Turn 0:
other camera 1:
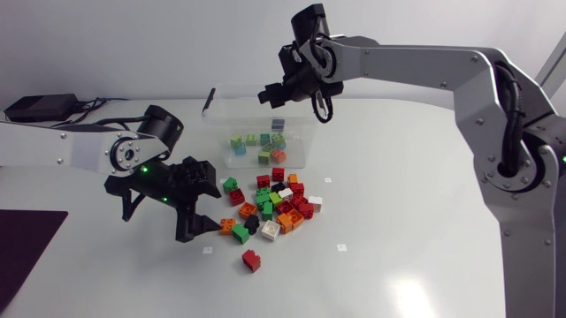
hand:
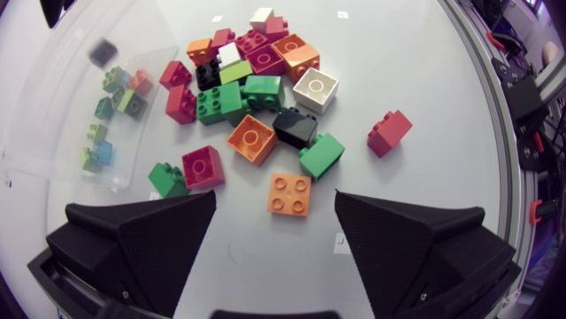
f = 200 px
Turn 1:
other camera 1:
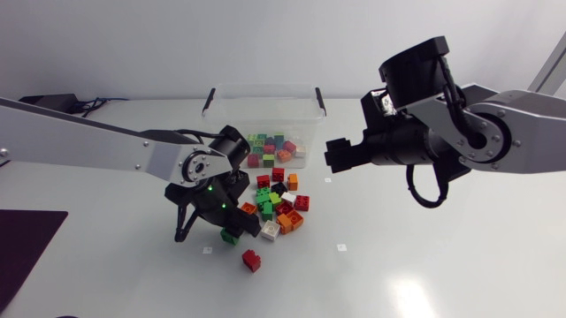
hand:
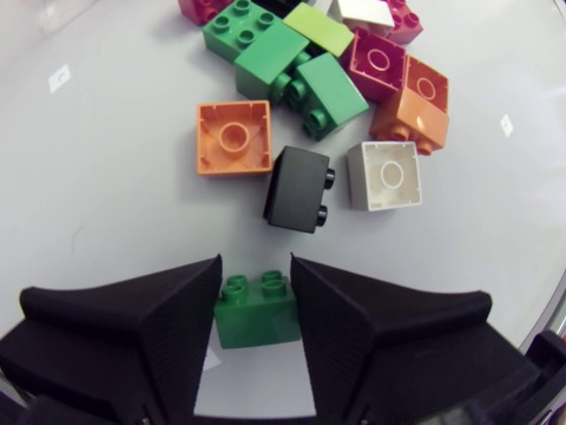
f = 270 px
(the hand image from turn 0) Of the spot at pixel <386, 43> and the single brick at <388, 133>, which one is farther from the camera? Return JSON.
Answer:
{"value": "spot at pixel <386, 43>"}
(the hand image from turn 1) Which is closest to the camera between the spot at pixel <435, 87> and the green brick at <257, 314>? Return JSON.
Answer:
{"value": "green brick at <257, 314>"}
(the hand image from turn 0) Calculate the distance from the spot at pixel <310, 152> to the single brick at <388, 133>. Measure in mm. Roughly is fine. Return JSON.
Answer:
{"value_mm": 65}
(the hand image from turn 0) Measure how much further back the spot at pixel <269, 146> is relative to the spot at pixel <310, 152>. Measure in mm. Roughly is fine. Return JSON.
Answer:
{"value_mm": 25}
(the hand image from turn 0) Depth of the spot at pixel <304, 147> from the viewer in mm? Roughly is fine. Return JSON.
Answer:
{"value_mm": 165}
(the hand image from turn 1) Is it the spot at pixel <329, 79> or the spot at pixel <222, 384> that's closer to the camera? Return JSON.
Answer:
{"value": "spot at pixel <329, 79>"}
